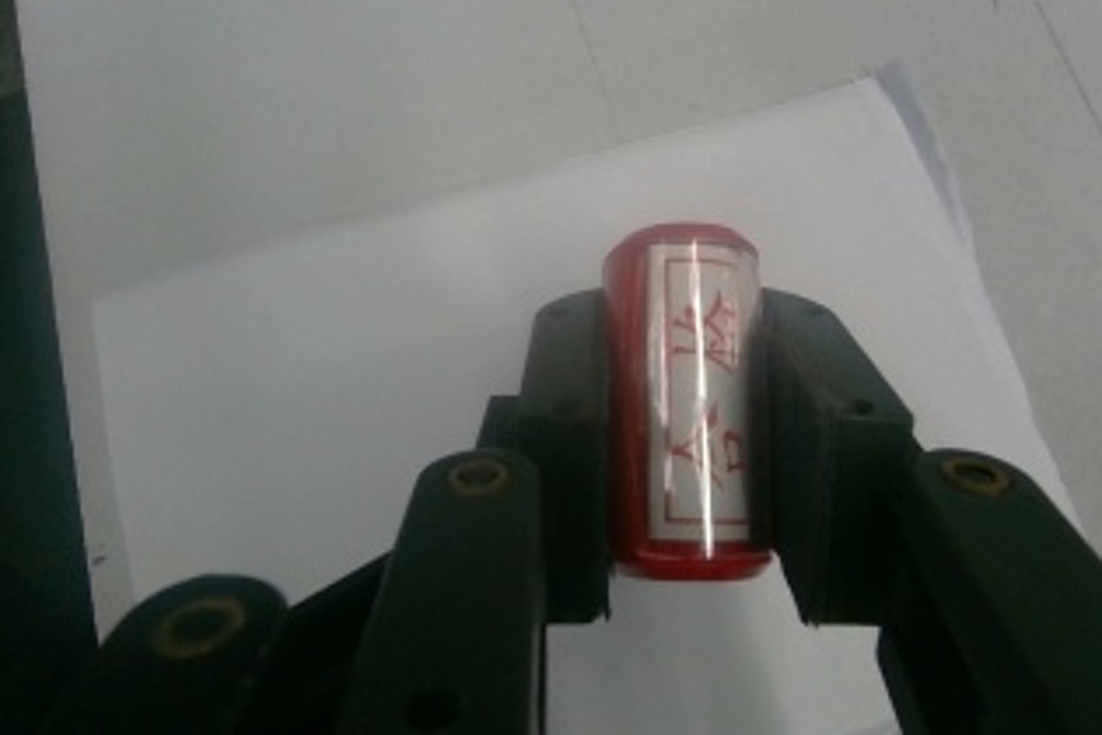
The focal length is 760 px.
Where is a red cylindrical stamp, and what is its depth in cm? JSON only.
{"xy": [680, 285], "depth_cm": 9.6}
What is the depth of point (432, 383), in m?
0.131
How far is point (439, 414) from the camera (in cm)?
13.0
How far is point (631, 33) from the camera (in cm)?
15.1
